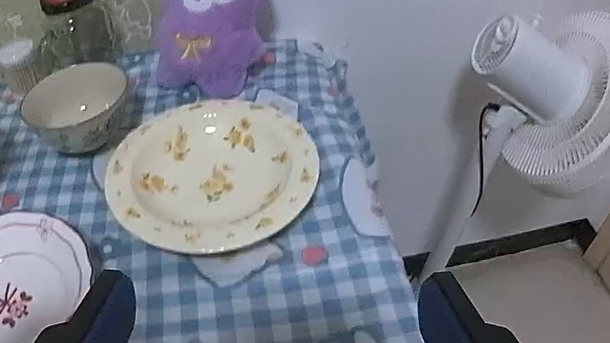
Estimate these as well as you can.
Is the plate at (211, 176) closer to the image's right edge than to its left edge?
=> no
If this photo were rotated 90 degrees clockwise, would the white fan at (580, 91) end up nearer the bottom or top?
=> bottom
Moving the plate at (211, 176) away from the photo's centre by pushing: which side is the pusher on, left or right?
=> right
